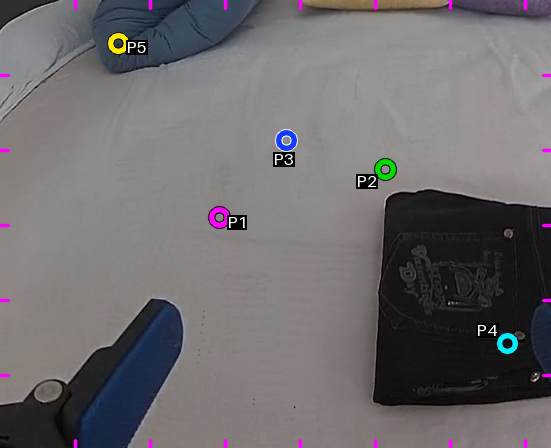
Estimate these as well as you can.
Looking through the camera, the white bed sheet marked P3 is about 27.1 inches away.
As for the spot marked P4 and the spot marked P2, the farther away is the spot marked P2.
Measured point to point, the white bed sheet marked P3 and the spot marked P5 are 22.6 inches apart.
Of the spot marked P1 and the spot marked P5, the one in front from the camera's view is the spot marked P1.
